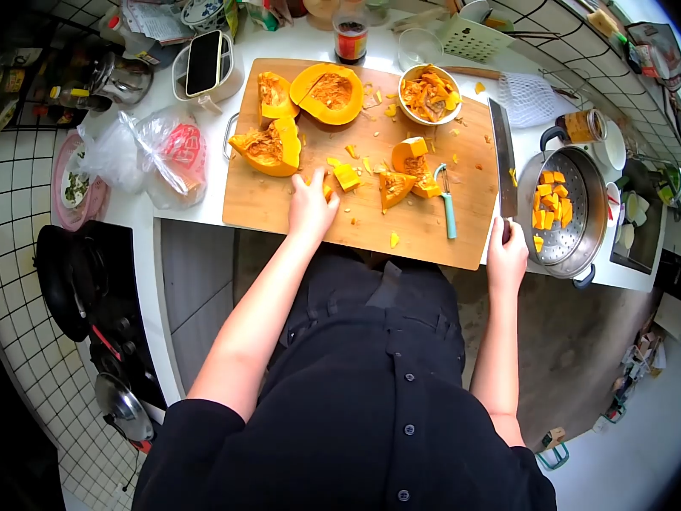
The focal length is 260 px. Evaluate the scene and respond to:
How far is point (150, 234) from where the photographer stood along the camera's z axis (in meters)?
0.524

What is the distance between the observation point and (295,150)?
1.368 feet

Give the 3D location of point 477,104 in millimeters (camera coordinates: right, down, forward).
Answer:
(287, -314, 426)

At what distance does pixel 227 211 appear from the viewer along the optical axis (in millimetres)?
499

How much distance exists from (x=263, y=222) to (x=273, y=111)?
219mm

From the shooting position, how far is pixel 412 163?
0.418 metres

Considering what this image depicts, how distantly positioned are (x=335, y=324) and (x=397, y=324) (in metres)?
0.081

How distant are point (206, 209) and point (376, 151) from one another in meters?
0.390

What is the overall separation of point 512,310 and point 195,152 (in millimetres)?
616

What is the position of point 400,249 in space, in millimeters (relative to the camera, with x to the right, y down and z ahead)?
(119, -12, 517)

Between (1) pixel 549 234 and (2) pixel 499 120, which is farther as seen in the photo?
(1) pixel 549 234

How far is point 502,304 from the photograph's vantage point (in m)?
0.325

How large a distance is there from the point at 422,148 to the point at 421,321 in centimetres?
26.8

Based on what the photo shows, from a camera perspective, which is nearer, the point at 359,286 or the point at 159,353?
the point at 359,286

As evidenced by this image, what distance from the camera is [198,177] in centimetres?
46.4

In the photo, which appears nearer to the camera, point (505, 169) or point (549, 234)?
point (505, 169)

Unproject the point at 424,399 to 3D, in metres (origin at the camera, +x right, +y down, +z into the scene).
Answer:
(0.069, 0.118, 0.185)

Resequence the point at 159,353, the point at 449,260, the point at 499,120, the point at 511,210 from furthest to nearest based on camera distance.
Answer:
the point at 159,353 → the point at 449,260 → the point at 511,210 → the point at 499,120

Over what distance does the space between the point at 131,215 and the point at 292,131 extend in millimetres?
483

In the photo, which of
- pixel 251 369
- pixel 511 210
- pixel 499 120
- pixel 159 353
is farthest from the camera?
pixel 159 353

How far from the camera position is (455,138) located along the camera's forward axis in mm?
451

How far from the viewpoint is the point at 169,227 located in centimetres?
64.8

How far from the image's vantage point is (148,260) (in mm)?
544
